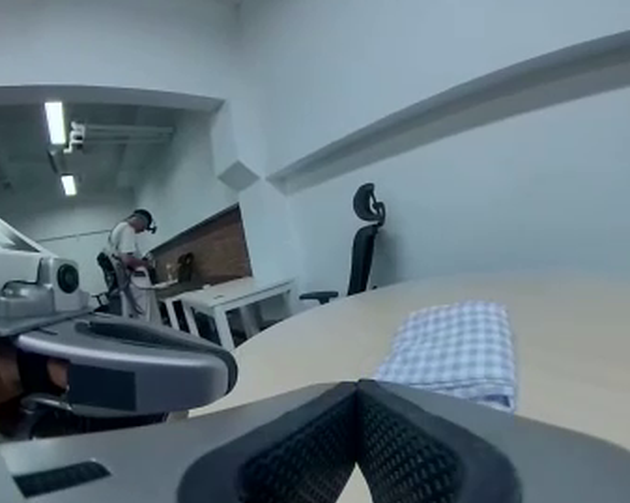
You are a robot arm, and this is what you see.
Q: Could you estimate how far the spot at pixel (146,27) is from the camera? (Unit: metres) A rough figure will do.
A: ~1.6 metres
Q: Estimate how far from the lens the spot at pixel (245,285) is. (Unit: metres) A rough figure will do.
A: ~2.0 metres
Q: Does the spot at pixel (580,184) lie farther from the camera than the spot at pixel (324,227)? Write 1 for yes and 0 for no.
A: 0
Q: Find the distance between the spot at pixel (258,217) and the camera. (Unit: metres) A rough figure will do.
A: ~2.1 metres
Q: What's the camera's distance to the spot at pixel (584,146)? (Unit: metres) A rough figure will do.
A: ~0.8 metres
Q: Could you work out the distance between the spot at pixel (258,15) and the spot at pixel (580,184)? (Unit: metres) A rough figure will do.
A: ~2.4 metres
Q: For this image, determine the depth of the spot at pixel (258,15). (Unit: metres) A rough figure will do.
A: ~1.9 metres
